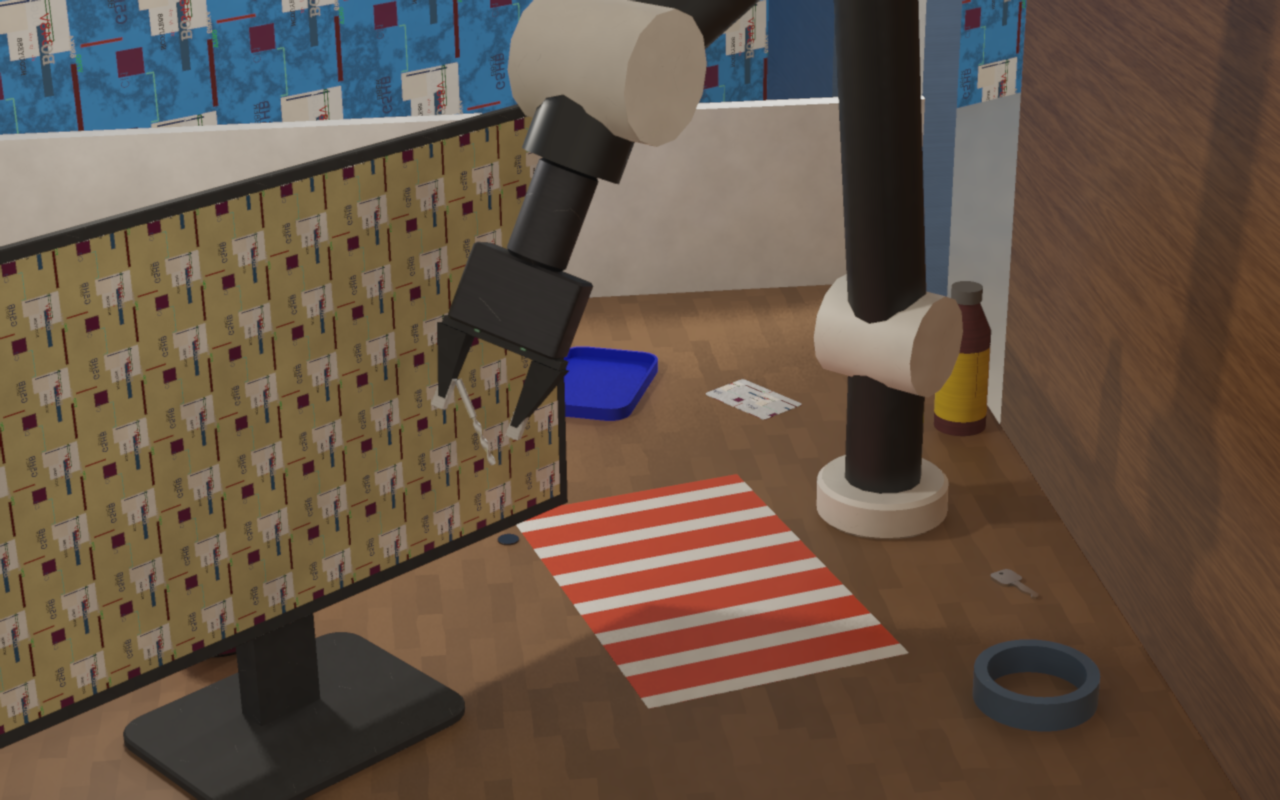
distance from camera to the bottle located at (970, 369) in feet? Digits only.
7.0

Distance of the tray located at (606, 382) from the lens in feet? Digits only.
7.4

Compute the depth of the surface at (904, 407) in camera coordinates. [feet] Digits only.
6.3

Determine the distance from the bottle located at (970, 369) to the key located at (1012, 580). [feet] Digits only.
1.0

What is the distance between the camera and the key located at (1012, 580) in feet? Digits only.
6.2

Give the depth of the surface at (858, 415) relative to the camera. [feet] Digits only.
6.4

